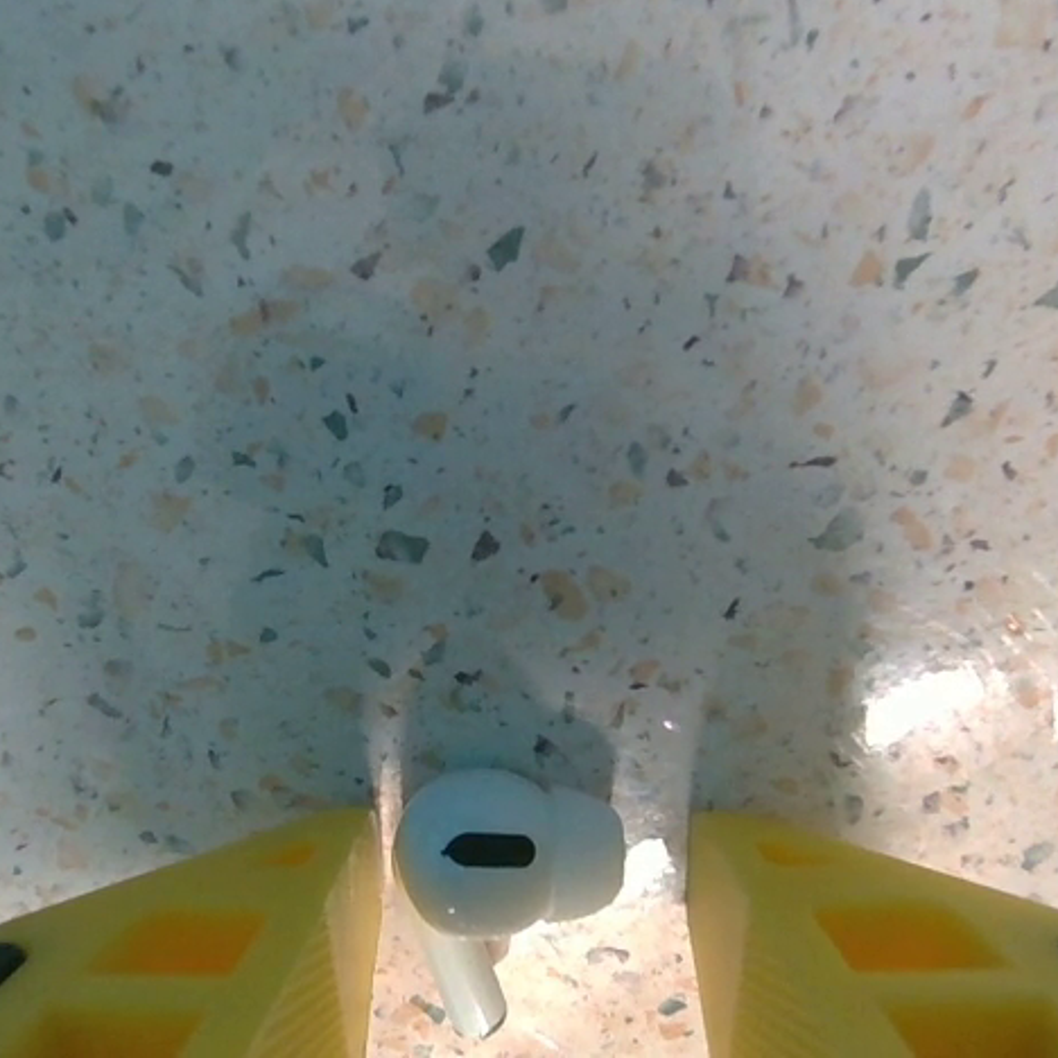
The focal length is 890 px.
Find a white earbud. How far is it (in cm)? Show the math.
Position in the image: (496, 853)
Edge pixels: (407, 807), (536, 921)
Size in the image = sqrt((536 - 407)^2 + (921 - 807)^2) = 172 px
Real size ≈ 1.6 cm
Distance from the camera = focal length * real size / size in the image = 890 * 1.6 / 172 = 8.3 cm
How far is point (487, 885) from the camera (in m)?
0.08
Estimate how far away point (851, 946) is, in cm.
7.2
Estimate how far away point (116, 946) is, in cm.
6.7
